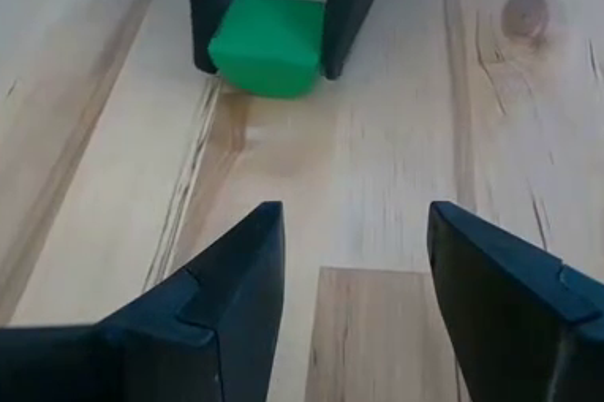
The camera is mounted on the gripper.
**Question:** Looking at the wrist camera feed, what's the up/down separation between the small green block at <264, 48> and the gripper's pointing line? Reply in plain English.
**Answer:** About 0.9 inches up.

**Question:** Along the approach direction, how far must the gripper still advance to reach the small green block at <264, 48>? Reply in plain English.
**Answer:** Approximately 2.8 inches.

**Question:** does the gripper need to shift right to line up with the small green block at <264, 48>
**Answer:** No

